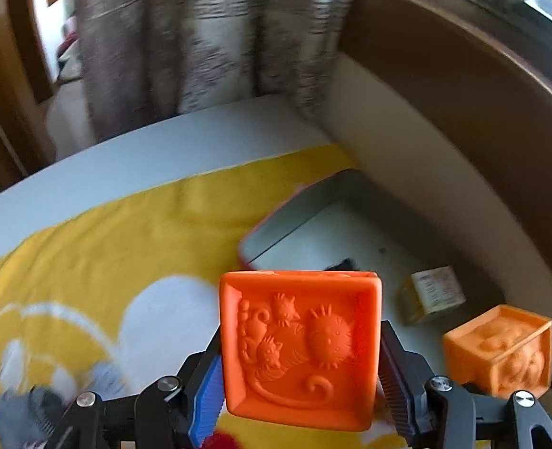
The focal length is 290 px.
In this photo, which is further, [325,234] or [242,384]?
[325,234]

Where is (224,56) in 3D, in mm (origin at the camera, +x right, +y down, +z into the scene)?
(-86, -265, 405)

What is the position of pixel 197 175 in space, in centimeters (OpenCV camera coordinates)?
(-11.0, -6.9, 39.6)

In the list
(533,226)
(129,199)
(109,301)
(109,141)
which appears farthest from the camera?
(109,141)

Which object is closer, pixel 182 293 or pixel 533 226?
pixel 533 226

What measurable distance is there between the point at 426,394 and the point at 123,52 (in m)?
0.596

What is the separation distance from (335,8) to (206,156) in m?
0.275

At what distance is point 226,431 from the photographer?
0.701 ft

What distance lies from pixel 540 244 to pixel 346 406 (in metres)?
0.242

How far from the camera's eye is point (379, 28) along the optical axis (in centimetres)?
27.4

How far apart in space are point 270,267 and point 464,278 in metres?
0.224

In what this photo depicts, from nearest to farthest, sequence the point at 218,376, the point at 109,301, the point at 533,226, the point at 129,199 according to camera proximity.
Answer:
1. the point at 218,376
2. the point at 533,226
3. the point at 109,301
4. the point at 129,199

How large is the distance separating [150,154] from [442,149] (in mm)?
409

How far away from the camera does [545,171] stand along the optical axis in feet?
0.537

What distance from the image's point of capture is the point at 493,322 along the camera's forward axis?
0.448 ft

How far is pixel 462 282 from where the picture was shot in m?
0.286

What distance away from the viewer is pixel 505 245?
230 mm

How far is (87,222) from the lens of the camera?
0.344 meters

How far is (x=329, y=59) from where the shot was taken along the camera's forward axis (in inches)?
14.68

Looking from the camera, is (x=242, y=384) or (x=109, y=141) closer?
(x=242, y=384)

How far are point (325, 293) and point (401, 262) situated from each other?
10.55 inches

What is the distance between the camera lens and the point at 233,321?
0.095m

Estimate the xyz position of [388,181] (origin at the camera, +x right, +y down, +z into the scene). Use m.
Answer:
(0.152, -0.060, 0.377)
